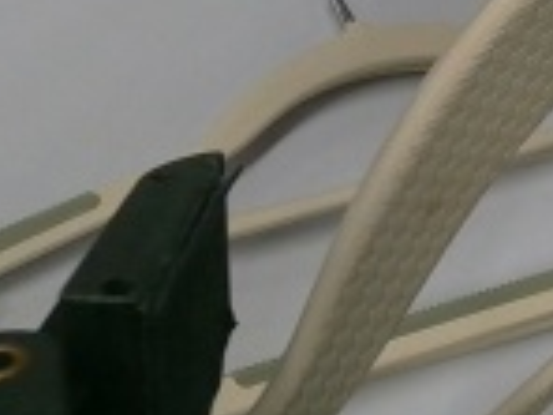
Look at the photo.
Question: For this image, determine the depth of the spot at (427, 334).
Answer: around 229 mm

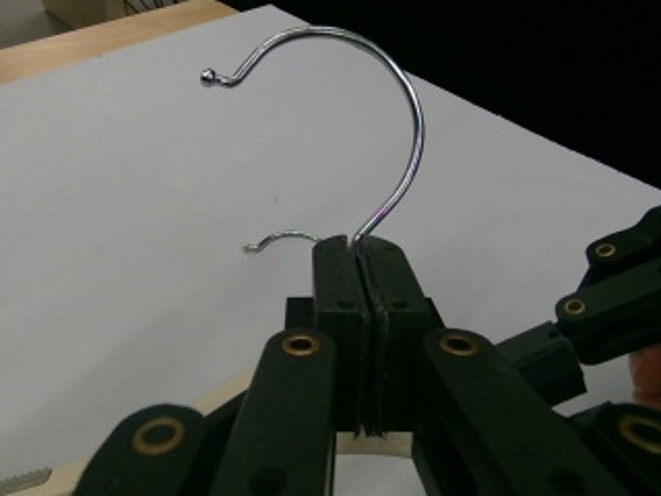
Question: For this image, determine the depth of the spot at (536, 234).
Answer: around 285 mm

